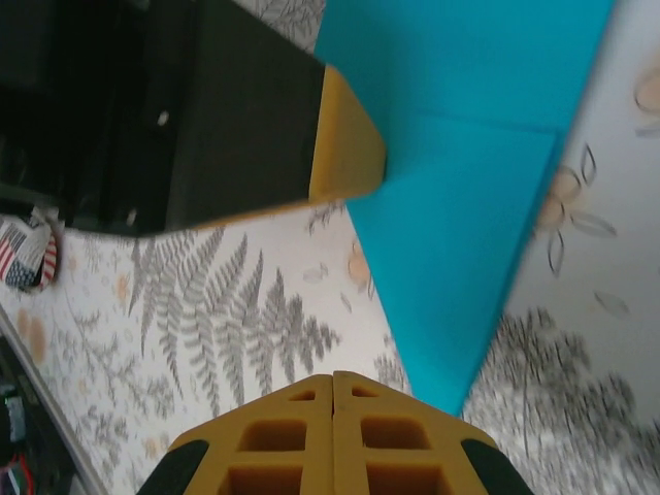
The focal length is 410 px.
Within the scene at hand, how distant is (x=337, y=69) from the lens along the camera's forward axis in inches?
5.92

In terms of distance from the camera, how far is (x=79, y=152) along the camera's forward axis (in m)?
0.092

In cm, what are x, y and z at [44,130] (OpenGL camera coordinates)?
(-5.9, 2.4, -8.3)

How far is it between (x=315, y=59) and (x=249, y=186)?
38 mm

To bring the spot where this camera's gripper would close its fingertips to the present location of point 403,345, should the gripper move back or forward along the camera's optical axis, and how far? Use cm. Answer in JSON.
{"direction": "forward", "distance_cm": 3.9}

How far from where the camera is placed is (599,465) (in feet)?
0.329

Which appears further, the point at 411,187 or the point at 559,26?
the point at 411,187

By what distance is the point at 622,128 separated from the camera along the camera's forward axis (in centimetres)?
9.8

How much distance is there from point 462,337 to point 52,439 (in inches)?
13.57

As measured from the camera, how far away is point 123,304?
25.4cm

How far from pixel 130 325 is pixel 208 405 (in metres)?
0.086

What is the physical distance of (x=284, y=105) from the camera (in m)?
0.102

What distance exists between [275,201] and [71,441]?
0.315 metres

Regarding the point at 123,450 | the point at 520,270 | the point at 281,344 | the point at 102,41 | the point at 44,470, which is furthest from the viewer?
the point at 44,470

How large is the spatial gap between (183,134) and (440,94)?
0.078 meters

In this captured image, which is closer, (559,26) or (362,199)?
(559,26)

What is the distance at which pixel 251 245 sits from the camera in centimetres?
18.0

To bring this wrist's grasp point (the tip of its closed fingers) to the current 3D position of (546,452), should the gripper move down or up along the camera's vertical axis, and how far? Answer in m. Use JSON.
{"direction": "down", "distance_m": 0.021}

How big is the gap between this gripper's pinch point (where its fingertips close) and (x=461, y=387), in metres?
0.048

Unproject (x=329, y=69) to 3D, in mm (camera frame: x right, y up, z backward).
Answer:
(0, 47, -107)

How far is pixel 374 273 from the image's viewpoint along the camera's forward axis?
14.0 cm

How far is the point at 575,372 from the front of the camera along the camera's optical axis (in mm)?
103

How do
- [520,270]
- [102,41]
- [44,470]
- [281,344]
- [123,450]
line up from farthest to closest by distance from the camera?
[44,470], [123,450], [281,344], [520,270], [102,41]

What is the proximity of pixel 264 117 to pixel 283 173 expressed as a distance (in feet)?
0.048

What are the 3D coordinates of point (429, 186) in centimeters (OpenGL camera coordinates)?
(3.1, 1.9, -12.7)

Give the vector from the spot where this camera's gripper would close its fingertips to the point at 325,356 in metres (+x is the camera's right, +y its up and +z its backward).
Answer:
(-0.003, -0.007, -0.060)

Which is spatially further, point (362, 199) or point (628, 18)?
point (362, 199)
